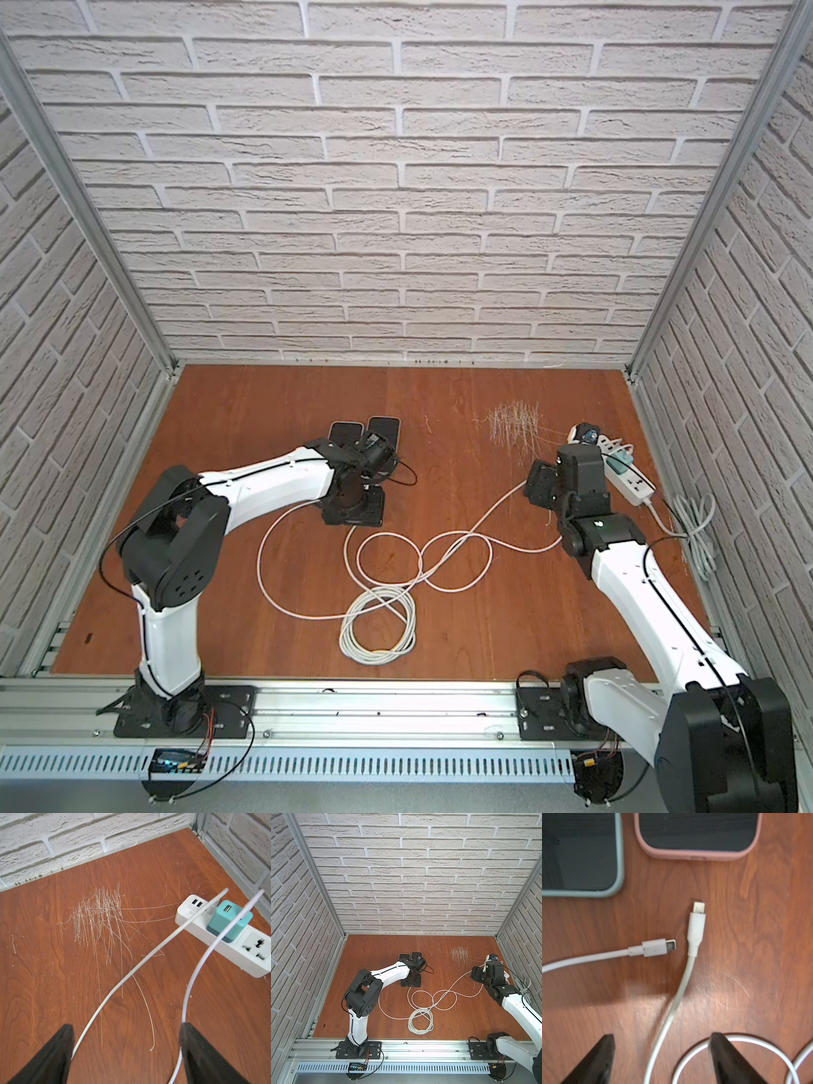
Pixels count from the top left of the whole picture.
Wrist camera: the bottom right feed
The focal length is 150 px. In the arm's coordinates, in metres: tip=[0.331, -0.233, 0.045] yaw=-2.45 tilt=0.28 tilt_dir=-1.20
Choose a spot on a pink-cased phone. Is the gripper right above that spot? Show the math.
Pink-cased phone: at (697, 834)
Spot straight below the gripper: (662, 1009)
Offset right in the picture ≈ 0.021 m
Offset up in the picture ≈ 0.115 m
Picture right, in the arm's axes = (cos(yaw), sin(yaw)) = (cos(-2.45), sin(-2.45)) = (-0.770, -0.638)
Picture up, in the arm's axes = (-sin(yaw), cos(yaw)) = (0.638, -0.770)
Move = offset right × picture right + offset up × picture up = 0.021 × (-0.770, -0.638) + 0.115 × (0.638, -0.770) = (0.057, -0.102) m
Target = tip + move = (0.331, -0.233) + (0.057, -0.102) = (0.388, -0.335) m
Length of the move = √(0.057² + (-0.102)²) = 0.117 m
Lined up (within 0.02 m)? 0.117 ≥ 0.02, so no
